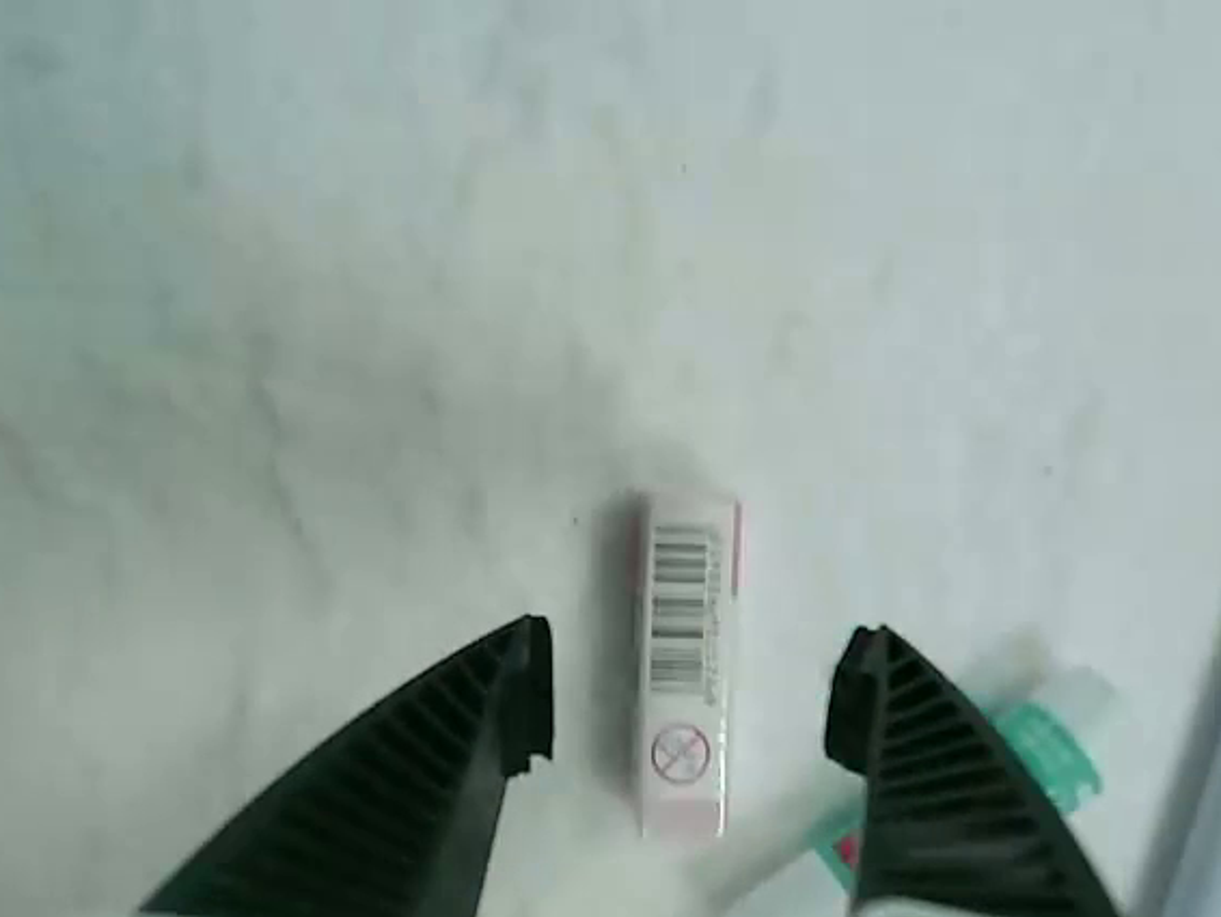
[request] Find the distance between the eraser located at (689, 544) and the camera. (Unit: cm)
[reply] Depth: 17.9 cm.
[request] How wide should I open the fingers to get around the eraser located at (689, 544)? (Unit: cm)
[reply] About 1.6 cm.
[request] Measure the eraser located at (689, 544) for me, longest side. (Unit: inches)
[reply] 2.4 in, roughly.
